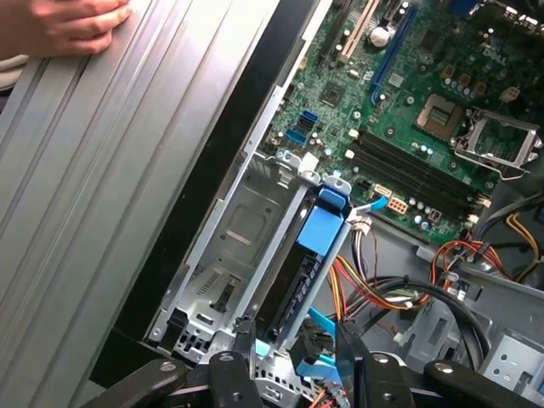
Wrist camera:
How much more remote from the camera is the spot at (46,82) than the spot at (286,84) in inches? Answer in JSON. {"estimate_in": 6.5}
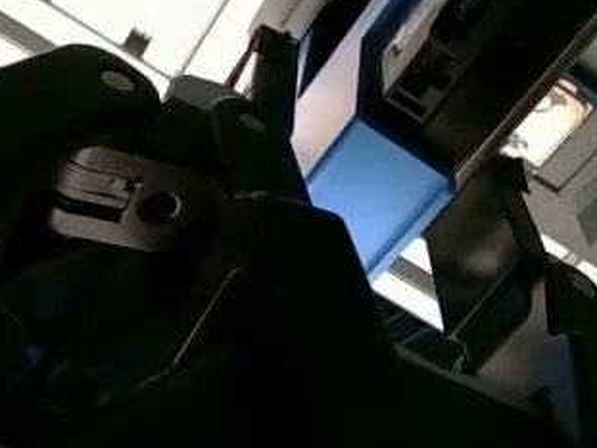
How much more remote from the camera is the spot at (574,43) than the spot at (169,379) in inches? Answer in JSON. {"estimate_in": 1.7}
